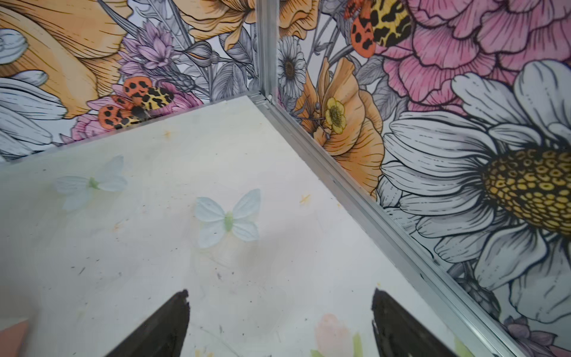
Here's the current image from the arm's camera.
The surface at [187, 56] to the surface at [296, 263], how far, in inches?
About 17.4 inches.

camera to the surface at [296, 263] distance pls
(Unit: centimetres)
About 26.5 centimetres.

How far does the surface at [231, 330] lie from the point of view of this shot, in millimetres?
About 220 millimetres.

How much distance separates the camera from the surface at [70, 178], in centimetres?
About 33.8 centimetres.

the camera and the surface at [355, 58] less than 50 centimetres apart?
Yes.

